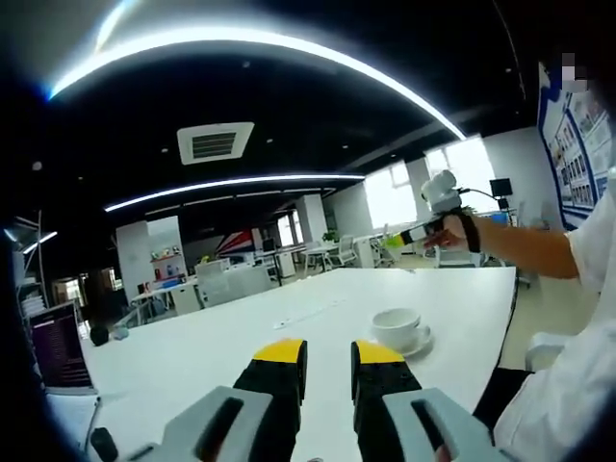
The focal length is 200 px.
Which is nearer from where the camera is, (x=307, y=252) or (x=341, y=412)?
(x=341, y=412)

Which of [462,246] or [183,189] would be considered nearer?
[462,246]

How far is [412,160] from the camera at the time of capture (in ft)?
14.74

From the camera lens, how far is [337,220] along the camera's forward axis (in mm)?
6932

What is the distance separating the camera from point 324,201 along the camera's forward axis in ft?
21.88

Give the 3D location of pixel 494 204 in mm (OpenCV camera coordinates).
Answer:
(3511, -910, 2974)

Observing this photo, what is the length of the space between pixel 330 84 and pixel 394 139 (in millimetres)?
2275

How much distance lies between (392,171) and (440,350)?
5689 millimetres

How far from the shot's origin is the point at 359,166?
4825 mm

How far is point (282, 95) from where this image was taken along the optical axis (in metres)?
1.81

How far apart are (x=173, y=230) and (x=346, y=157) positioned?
13.243 ft

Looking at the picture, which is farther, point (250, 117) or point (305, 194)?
point (305, 194)

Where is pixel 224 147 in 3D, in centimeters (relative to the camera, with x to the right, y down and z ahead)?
(-131.9, -136.5, 226.2)

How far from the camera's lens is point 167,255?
3111 millimetres

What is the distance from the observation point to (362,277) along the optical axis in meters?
1.07

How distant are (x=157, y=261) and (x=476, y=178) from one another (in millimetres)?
6633

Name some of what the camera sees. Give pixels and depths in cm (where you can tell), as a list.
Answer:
- laptop (58, 348)
- white cup (395, 324)
- white table (241, 337): 58.0 cm

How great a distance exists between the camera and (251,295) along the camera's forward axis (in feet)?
4.05
